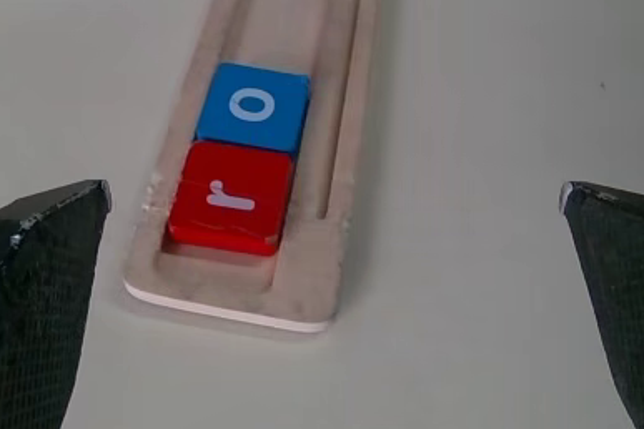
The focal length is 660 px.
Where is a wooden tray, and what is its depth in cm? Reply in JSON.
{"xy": [295, 7], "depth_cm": 24.0}
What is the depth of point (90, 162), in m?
0.20
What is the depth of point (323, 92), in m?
0.22
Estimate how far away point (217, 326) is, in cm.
17.3
